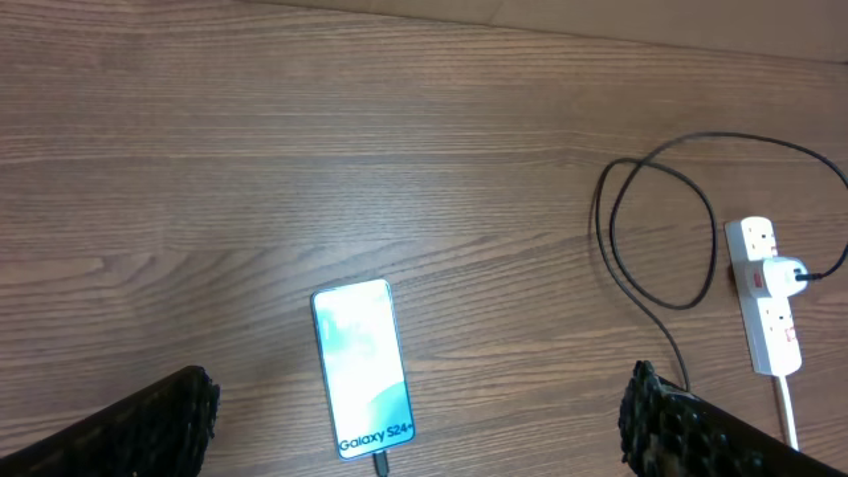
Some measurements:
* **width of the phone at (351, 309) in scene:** 7.2 cm.
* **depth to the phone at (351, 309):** 41.5 cm.
